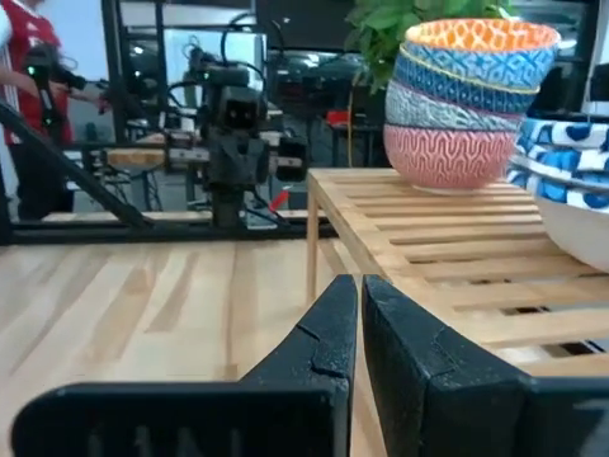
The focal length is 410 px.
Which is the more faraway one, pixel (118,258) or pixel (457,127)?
Pixel (118,258).
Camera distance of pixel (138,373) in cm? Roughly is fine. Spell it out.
Thirty-seven centimetres.
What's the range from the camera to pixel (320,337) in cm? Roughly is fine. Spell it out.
Seven centimetres.
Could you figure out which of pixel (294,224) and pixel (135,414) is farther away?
Pixel (294,224).
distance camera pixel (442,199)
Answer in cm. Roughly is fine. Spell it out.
Thirty-two centimetres.
